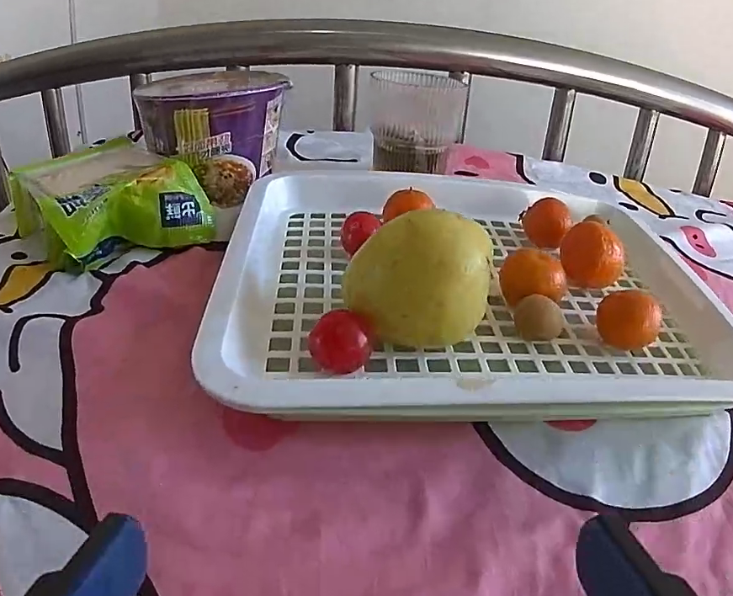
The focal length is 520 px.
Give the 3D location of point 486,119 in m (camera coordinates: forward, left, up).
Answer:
(1.636, -0.396, 0.604)

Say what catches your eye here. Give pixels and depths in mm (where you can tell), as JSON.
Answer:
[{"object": "white slotted tray", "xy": [233, 311], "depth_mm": 243}, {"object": "green snack bag", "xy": [114, 204], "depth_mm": 317}, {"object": "ribbed glass", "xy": [417, 121]}, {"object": "steel rail", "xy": [368, 44], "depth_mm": 580}, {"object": "big yellow-green pear", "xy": [417, 281], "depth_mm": 225}, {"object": "purple noodle cup", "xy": [210, 124], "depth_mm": 367}]

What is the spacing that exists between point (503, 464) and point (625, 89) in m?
0.60

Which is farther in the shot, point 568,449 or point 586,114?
point 586,114

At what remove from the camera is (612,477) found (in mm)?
212

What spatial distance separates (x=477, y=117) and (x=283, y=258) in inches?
58.48

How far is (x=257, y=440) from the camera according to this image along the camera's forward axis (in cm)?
21.6

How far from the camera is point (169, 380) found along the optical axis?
243 mm

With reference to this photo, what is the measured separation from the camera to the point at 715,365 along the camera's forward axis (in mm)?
270

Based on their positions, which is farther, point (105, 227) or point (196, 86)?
point (196, 86)

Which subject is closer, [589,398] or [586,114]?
[589,398]

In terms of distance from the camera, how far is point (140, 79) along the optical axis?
1.983 ft

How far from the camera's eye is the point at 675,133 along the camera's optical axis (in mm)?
1590

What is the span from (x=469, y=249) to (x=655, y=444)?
0.14m

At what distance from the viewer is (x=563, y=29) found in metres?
1.45

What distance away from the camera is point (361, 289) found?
0.24m

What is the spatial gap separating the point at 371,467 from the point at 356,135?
0.48 meters

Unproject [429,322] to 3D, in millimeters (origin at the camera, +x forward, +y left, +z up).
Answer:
(232, -28, -11)
